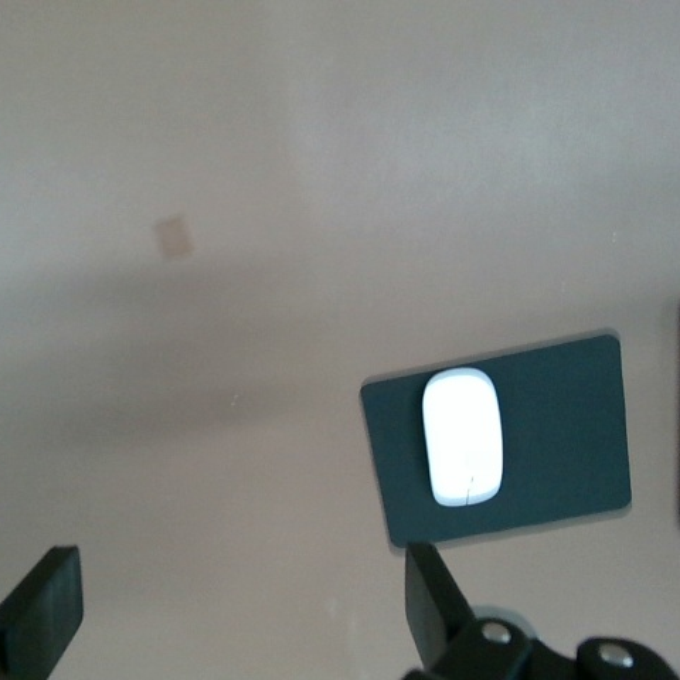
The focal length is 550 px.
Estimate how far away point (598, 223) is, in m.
0.406
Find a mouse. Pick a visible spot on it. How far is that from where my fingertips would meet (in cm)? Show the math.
Where the fingertips would meet: pixel (246, 553), depth ≈ 16.4 cm
Mouse: pixel (461, 404), depth ≈ 43.6 cm
Ahead = object depth − fingertip depth = 43.6 − 16.4 = 27.2 cm
Right of the fingertips ≈ 15.4 cm
Down from the fingertips ≈ -1.6 cm
Distance = √(ahead² + right² + down²) = √(27.2² + 15.4² + (-1.6)²) = 31.3 cm
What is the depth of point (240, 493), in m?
0.470
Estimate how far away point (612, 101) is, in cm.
38.4
